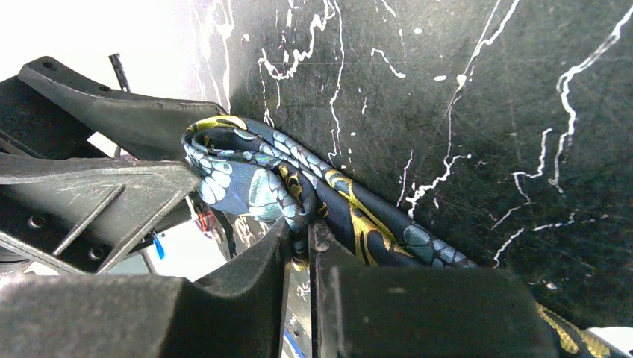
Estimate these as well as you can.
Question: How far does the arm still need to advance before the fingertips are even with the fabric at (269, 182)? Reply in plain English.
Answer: Along the gripper's pointing direction, the fabric at (269, 182) lies ahead of the fingertips by 0.4 in.

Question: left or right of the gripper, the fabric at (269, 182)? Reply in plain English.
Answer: With the gripper as reference, the fabric at (269, 182) sits to the left.

